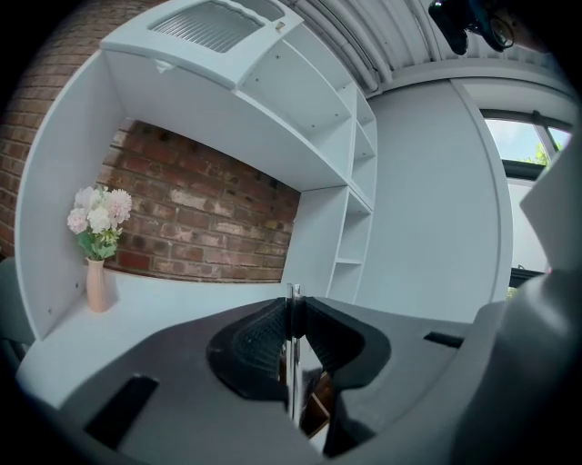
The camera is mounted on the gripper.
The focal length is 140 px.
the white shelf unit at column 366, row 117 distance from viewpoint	67.5 cm.
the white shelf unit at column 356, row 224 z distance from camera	65.9 cm.
